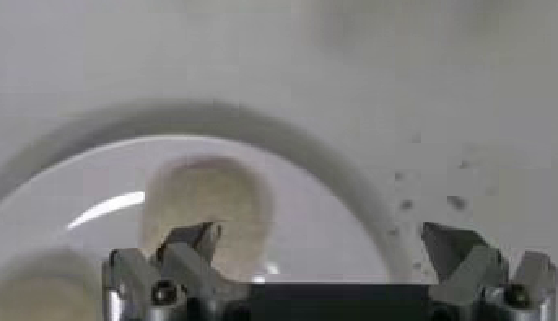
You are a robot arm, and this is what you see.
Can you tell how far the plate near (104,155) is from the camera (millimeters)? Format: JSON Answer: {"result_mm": 345}
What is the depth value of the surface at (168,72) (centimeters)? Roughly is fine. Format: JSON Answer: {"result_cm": 37}
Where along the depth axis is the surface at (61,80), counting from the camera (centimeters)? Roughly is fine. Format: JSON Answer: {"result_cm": 36}
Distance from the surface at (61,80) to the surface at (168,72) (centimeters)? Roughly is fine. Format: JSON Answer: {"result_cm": 7}
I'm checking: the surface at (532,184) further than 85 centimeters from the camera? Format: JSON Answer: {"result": false}
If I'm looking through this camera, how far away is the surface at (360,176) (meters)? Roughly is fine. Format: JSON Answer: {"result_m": 0.40}
